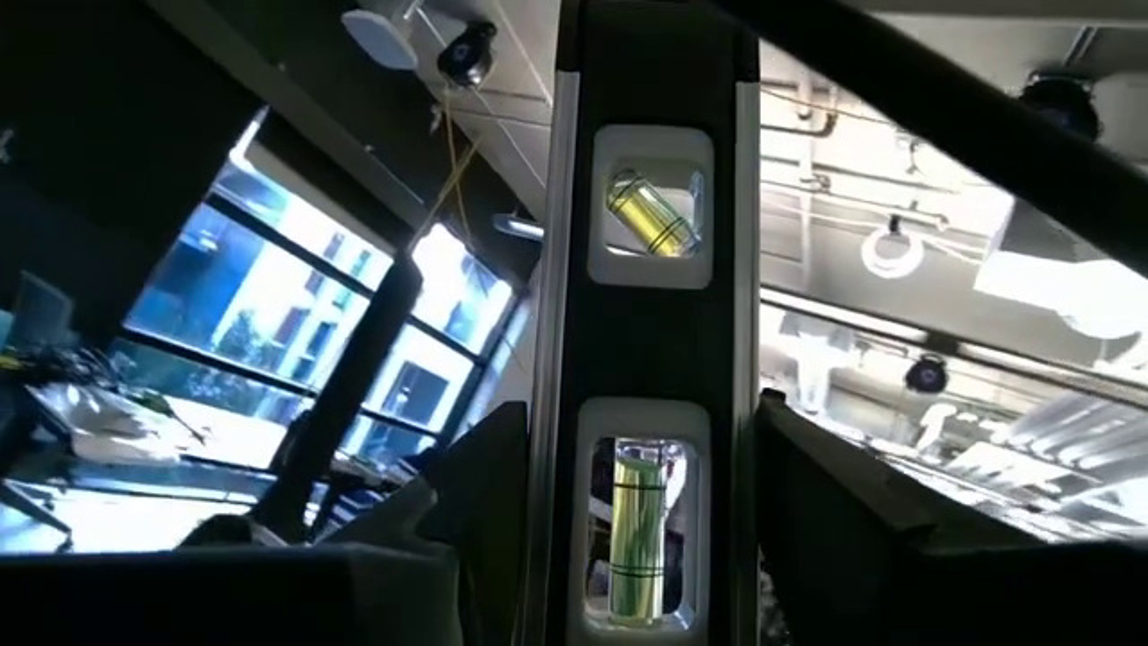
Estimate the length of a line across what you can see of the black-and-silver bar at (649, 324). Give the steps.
True size ≈ 3.6 cm
Edges: (539, 321), (756, 328)
Size in pixels = √((756 - 539)² + (328 - 321)²) = 217 px
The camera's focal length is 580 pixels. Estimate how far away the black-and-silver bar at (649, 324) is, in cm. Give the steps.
Depth = focal length · true size / size in pixels = 580 · 3.6 / 217 = 9.6 cm
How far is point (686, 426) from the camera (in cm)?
9.4
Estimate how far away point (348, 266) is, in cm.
372.1
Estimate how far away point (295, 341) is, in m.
3.629
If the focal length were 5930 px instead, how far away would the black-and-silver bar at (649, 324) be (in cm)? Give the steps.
Depth = focal length · true size / size in pixels = 5930 · 3.6 / 217 = 98.4 cm
